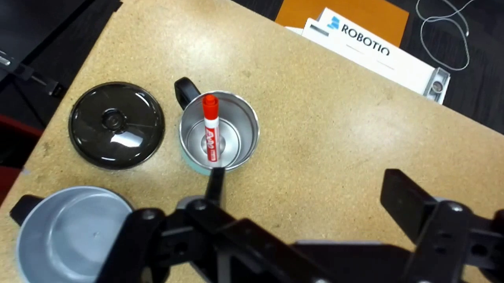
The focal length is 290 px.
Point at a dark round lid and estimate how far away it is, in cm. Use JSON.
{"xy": [116, 123], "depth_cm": 36.9}
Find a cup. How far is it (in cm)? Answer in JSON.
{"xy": [238, 124], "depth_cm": 37.8}
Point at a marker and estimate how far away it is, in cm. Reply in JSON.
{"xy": [210, 101], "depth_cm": 28.5}
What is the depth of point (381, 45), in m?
0.865
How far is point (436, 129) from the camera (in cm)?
49.4
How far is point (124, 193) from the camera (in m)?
0.381
